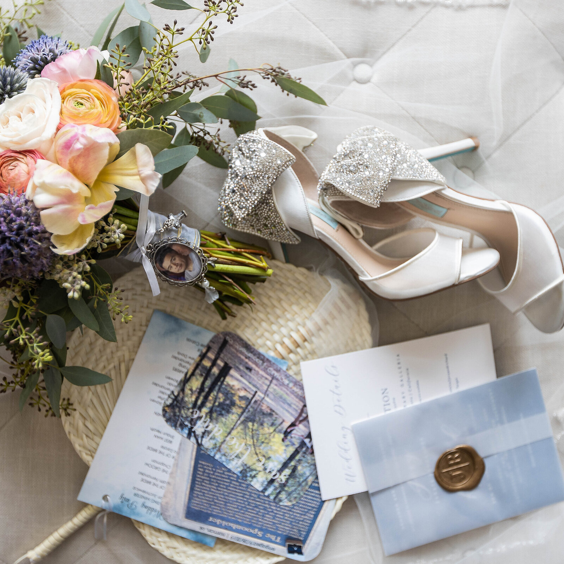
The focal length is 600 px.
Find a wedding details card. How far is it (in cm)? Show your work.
Position in the image: (145, 429)
Edge pixels: (127, 515), (171, 315)
Apparent size = sqrt((171 - 127)^2 + (515 - 315)^2) = 205 px
Actual size ≈ 17.4 cm
Depth = focal length * actual size / apparent size = 600 * 17.4 / 205 = 50.9 cm
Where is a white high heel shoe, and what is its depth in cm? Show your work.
Position in the image: (295, 204)
Edge pixels: (232, 166), (465, 281)
Apparent size = sqrt((465 - 232)^2 + (281 - 166)^2) = 260 px
Actual size ≈ 21.2 cm
Depth = focal length * actual size / apparent size = 600 * 21.2 / 260 = 48.9 cm
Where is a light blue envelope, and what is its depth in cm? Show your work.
Position in the image: (448, 428)
Edge pixels: (370, 494), (550, 428)
Apparent size = sqrt((550 - 370)^2 + (494 - 428)^2) = 192 px
Actual size ≈ 16.3 cm
Depth = focal length * actual size / apparent size = 600 * 16.3 / 192 = 50.9 cm
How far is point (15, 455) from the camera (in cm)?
51.7
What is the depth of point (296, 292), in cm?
51.0
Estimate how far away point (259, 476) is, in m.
0.510
